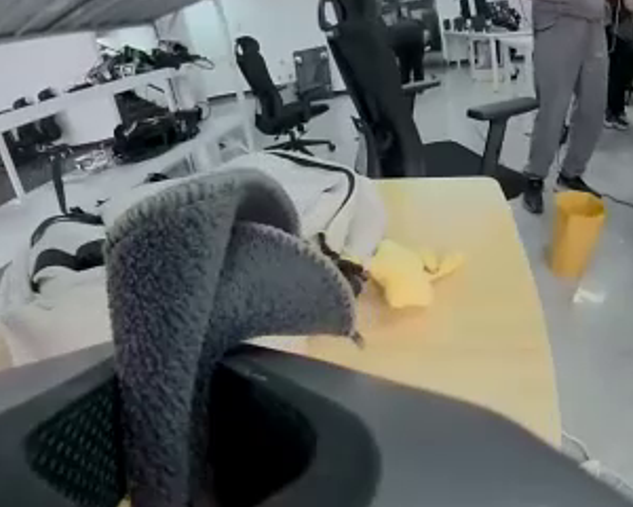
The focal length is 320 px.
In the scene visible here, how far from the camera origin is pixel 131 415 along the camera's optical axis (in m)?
0.074

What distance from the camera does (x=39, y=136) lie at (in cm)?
336.7

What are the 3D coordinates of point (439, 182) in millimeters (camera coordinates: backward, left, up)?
(-531, -201, 105)

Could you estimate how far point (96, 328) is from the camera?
0.591 feet

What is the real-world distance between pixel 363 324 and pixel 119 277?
0.280 metres

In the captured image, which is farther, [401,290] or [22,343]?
[401,290]

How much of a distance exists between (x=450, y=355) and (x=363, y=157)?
0.976m

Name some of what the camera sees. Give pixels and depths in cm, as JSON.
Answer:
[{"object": "cloth", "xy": [193, 271], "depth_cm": 7.3}]

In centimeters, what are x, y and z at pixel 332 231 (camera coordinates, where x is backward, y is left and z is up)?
(-36.3, -1.7, 2.4)

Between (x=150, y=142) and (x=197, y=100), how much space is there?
101.2 centimetres

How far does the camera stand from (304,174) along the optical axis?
1.497ft

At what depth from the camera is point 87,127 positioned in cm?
347.2

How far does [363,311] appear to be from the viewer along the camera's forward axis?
33.8 centimetres

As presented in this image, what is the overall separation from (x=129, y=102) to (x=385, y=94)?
4.509m

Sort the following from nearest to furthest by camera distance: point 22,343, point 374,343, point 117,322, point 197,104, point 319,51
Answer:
point 117,322
point 22,343
point 374,343
point 197,104
point 319,51

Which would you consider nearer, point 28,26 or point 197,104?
point 28,26

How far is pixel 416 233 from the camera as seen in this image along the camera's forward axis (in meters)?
0.430

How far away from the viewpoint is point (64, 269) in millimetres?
212
